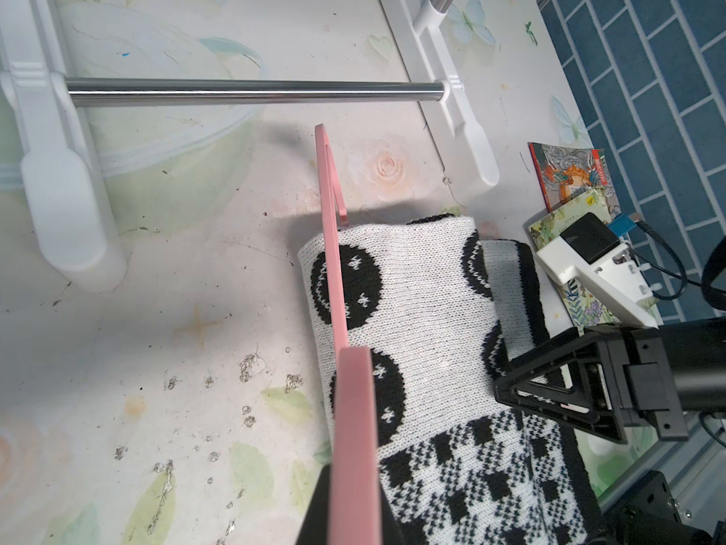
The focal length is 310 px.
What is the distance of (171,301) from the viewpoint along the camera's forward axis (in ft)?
0.726

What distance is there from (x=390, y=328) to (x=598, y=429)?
6.02 inches

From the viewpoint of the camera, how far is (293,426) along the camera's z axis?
236 mm

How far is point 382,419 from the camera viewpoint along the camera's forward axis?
8.60 inches

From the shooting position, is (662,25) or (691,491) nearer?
(691,491)

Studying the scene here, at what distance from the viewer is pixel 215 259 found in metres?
0.243

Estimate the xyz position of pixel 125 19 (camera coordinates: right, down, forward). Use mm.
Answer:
(-200, -199, 266)

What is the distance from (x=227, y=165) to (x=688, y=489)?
69.1 centimetres

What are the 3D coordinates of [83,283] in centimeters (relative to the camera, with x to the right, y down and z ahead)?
(-17.5, 0.7, 18.6)

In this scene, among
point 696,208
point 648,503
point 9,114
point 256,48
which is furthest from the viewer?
point 696,208

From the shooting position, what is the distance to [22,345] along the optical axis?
0.179 meters

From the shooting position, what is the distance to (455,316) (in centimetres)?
26.1

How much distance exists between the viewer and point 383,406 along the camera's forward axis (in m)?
0.221

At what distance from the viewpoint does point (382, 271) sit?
0.789ft

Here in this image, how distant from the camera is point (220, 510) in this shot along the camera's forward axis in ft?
0.659

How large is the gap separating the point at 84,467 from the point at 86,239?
0.427 feet

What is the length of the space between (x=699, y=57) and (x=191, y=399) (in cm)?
75.5

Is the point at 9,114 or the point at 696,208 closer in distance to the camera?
the point at 9,114

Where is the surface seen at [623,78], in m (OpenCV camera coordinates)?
(0.431, -0.300, 0.559)

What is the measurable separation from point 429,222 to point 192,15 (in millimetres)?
282

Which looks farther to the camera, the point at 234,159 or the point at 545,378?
the point at 234,159

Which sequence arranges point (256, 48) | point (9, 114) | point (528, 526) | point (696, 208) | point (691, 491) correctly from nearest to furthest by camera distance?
point (9, 114), point (528, 526), point (256, 48), point (691, 491), point (696, 208)

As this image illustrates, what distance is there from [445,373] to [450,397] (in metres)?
0.018
